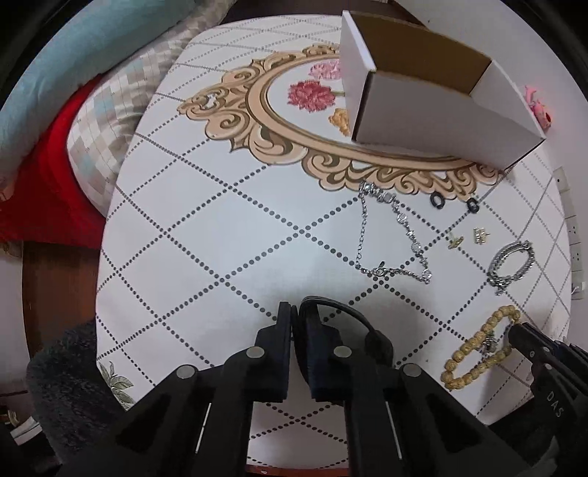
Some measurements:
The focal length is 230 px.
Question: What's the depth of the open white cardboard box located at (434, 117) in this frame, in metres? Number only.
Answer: 0.118

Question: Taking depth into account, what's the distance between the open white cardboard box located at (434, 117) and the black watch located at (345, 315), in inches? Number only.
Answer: 6.0

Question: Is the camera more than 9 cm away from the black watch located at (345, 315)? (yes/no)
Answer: yes

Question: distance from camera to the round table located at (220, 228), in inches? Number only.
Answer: 6.0

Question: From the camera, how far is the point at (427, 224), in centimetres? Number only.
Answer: 14.6

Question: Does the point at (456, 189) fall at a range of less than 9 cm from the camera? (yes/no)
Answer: no

